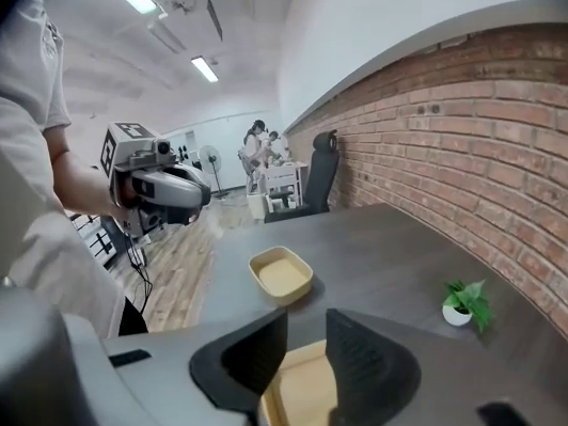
* **width (the yellow container @ 284,277):** 12.2 centimeters
* **estimated depth of the yellow container @ 284,277:** 41.0 centimeters
